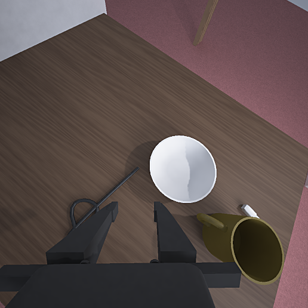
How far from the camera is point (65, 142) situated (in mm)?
284

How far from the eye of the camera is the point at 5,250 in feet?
0.685

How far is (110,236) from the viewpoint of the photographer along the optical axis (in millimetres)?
235

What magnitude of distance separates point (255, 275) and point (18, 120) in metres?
0.512

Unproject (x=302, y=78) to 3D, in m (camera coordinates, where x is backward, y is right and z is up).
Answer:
(-1.760, 1.973, 1.000)

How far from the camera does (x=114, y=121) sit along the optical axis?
12.53 inches

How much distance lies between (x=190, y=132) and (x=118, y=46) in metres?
0.349

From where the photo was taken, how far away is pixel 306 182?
117.9 cm

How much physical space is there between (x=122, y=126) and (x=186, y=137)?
0.499ft

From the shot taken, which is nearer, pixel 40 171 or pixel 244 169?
pixel 40 171

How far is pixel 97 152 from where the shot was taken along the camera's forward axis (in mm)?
286

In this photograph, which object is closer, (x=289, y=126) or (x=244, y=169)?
(x=244, y=169)

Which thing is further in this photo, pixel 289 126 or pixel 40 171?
pixel 289 126

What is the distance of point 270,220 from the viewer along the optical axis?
0.285 m

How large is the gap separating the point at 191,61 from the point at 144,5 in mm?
1150

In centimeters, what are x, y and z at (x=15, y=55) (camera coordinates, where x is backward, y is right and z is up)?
(-34.6, -35.7, 25.2)

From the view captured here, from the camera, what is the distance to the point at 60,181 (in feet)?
0.838
